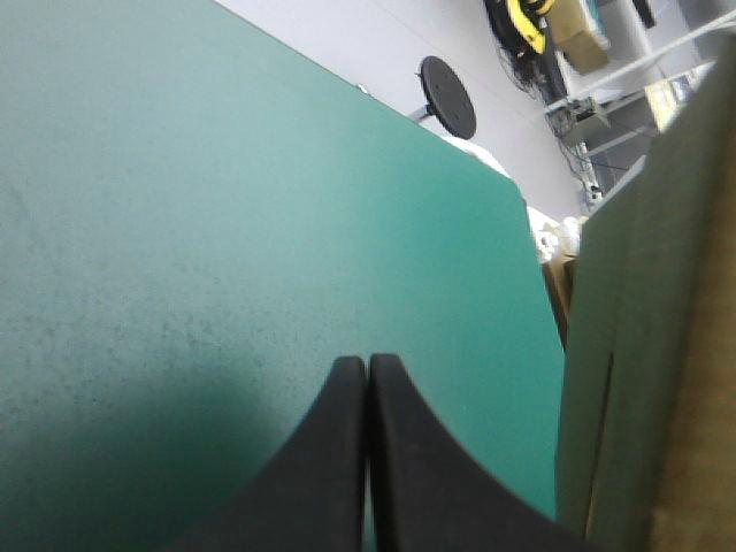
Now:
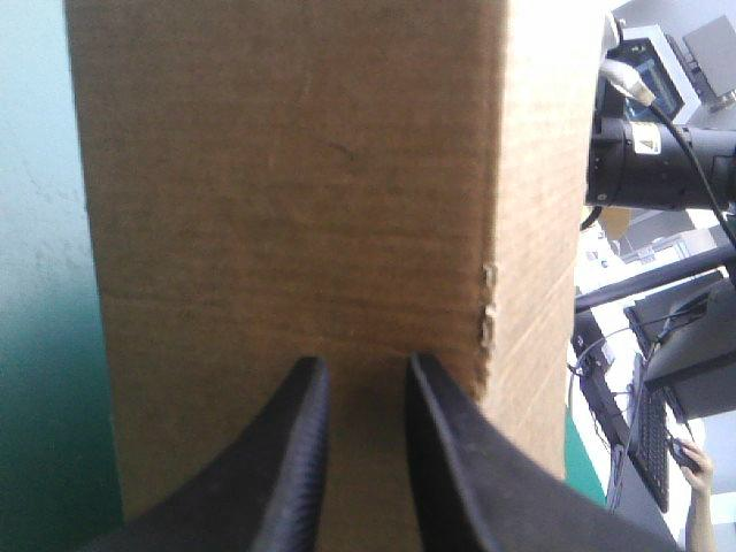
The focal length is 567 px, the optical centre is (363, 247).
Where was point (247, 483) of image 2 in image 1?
on the gripper
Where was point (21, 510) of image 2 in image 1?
out of view
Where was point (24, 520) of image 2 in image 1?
out of view
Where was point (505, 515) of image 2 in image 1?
on the gripper
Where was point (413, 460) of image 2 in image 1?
on the gripper
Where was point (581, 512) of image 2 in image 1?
on the gripper
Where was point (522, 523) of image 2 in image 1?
on the gripper
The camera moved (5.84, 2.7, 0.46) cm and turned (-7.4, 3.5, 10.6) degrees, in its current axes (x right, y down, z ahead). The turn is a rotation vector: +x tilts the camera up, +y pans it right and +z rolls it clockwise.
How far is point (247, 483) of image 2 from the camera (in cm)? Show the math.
In image 1: it moves with the camera, so can't triangulate
Estimated depth ≈ 7.2 cm
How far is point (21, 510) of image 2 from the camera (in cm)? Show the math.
In image 1: out of view, so can't triangulate
Estimated depth ≈ 28.8 cm
